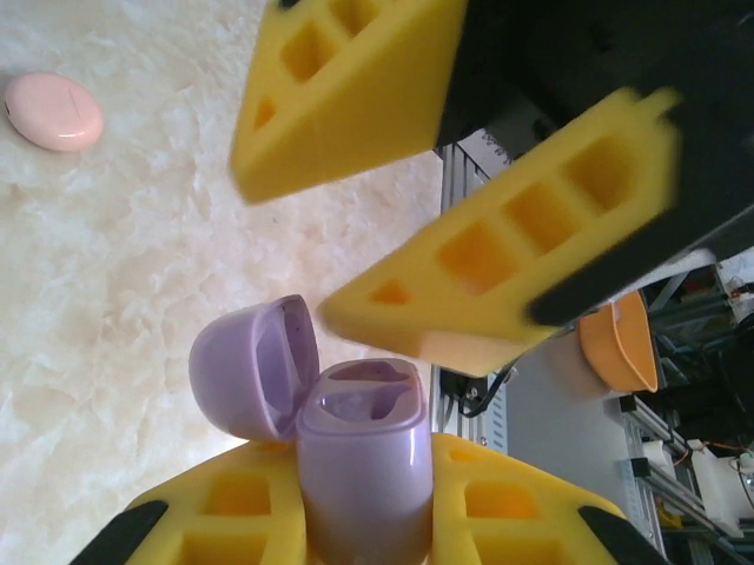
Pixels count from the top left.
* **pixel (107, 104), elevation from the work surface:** 0.0 cm.
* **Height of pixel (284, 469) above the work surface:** 21.5 cm.
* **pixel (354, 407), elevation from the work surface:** 22.4 cm.
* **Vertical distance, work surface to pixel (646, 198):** 27.0 cm.
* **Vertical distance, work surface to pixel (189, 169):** 0.0 cm.
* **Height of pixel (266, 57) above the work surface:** 22.2 cm.
